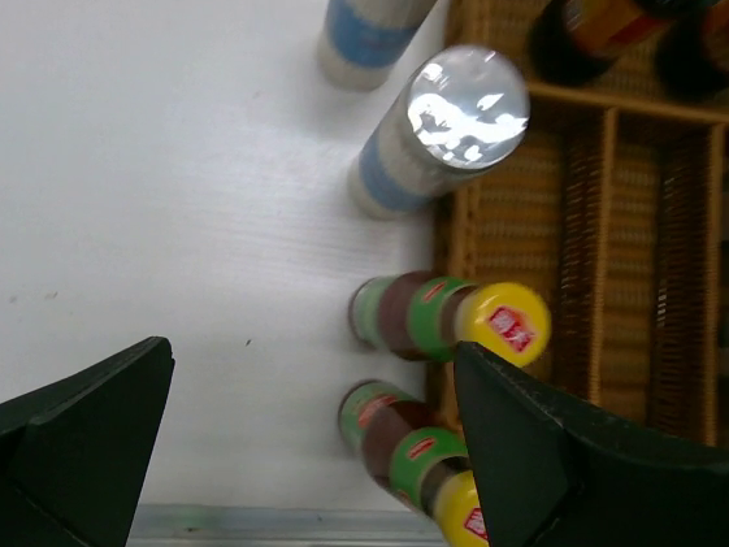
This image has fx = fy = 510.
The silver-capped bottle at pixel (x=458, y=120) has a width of 5.0 cm.
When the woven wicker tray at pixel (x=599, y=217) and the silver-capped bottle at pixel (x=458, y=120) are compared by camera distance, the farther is the woven wicker tray.
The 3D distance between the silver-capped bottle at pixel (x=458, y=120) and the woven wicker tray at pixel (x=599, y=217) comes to 16.8 cm.
